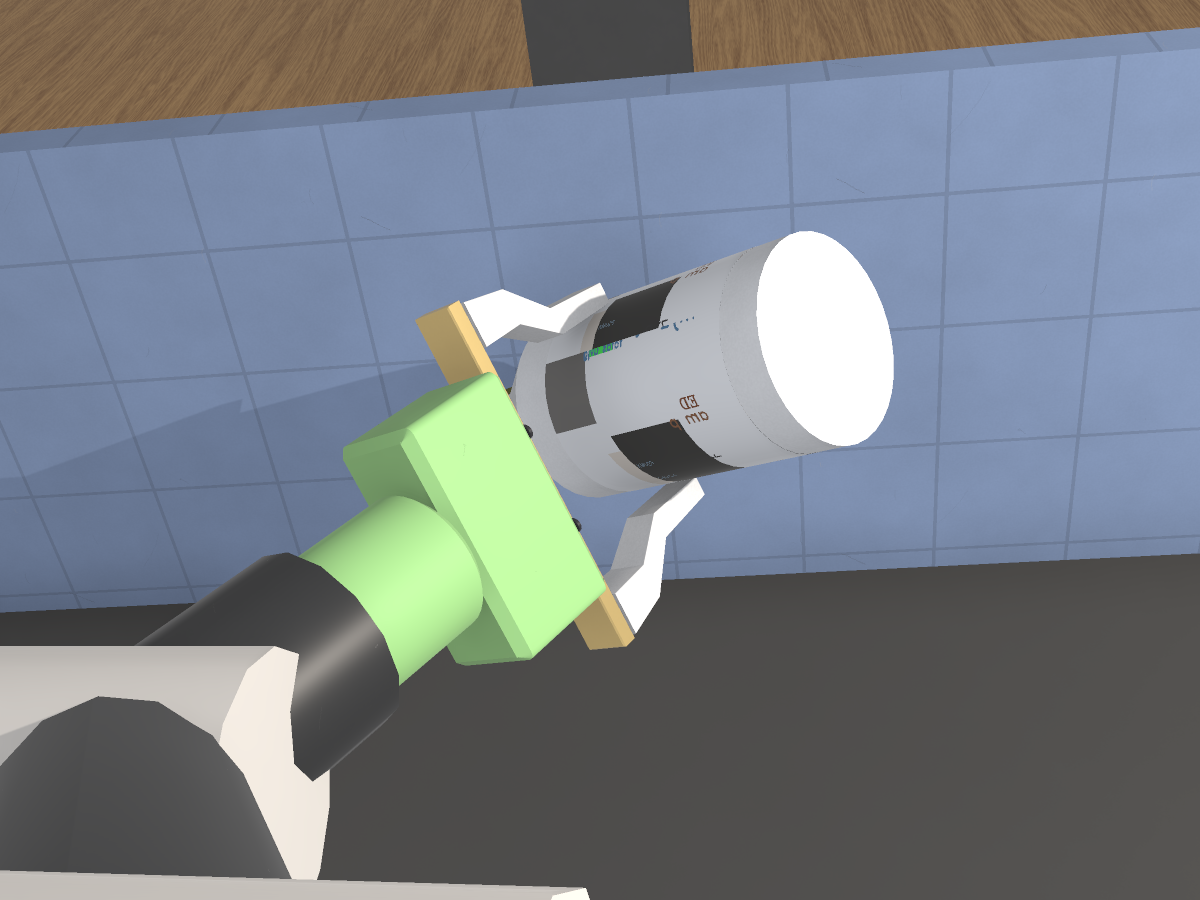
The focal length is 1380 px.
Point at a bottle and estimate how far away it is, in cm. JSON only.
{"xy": [712, 371], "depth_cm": 42.6}
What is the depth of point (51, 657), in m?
0.335
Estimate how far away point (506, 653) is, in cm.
41.5
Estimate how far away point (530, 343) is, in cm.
49.8
